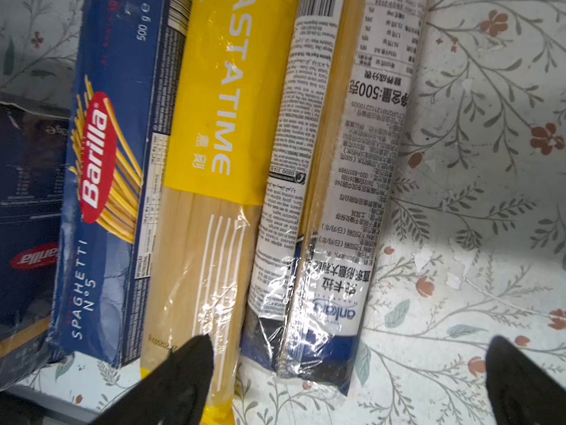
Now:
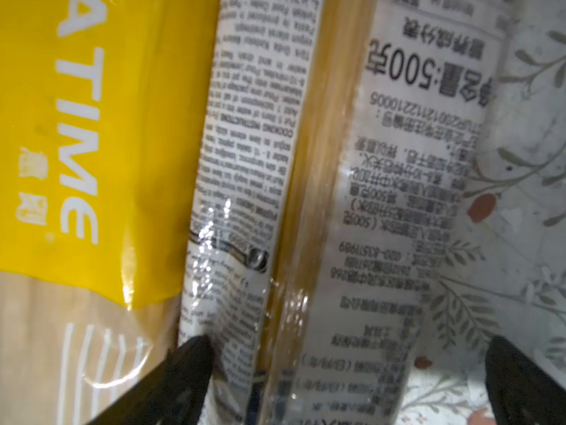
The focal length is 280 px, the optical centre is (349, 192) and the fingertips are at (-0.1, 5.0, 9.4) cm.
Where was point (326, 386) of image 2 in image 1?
[333, 241]
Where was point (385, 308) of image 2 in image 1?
[361, 201]
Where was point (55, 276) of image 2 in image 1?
[206, 192]
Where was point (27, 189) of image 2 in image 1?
[198, 152]
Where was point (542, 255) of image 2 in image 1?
[448, 183]
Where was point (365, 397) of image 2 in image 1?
[353, 252]
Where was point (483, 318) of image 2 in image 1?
[420, 221]
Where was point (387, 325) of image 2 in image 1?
[363, 211]
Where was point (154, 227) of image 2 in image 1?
[254, 168]
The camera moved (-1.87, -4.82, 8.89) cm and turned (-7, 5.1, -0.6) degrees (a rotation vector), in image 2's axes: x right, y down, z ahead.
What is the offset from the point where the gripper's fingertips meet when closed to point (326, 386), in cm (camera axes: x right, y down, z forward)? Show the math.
In image 1: (333, 241)
Lens distortion: small
Without the rotation = (333, 241) rotated by (7, -5.1, 0.6) degrees = (308, 206)
Shift in y = 206 - 386 = -180 px
Pixels from centre = 206 - 192 = 14 px
Depth = (focal length * move down - pixels from centre * move ahead) / shift = (280 * (-4.82) - 14 * 8.89) / (-180) = (-1349.6 - 124.46) / (-180) = -1474.06 / (-180) = 8.2 cm
Right of the camera: about -0.7 cm
Down from the camera: about 5.3 cm
Offset = (right, down, depth) - fingertips = (-0.7, 5.3, 8.2) - (-0.1, 5.0, 9.4) = (-0.6, 0.3, -1.2) cm
Would the fingertips close on that exact spot? yes
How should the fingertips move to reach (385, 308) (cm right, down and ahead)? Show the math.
In image 1: (361, 201)
Lens distortion: small
Without the rotation = (361, 201) rotated by (7, -5.1, 0.6) degrees = (336, 167)
Shift in y = 167 - 308 = -141 px
Pixels from centre = 167 - 192 = -25 px
Depth = (focal length * move down - pixels from centre * move ahead) / shift = (280 * (-4.82) - (-25) * 8.89) / (-141) = (-1349.6 - (-222.25)) / (-141) = -1127.35 / (-141) = 8.0 cm
Right of the camera: about 1.1 cm
Down from the camera: about 3.1 cm
Offset = (right, down, depth) - fingertips = (1.1, 3.1, 8.0) - (-0.1, 5.0, 9.4) = (1.2, -1.9, -1.4) cm
Would the fingertips close on that exact spot? no
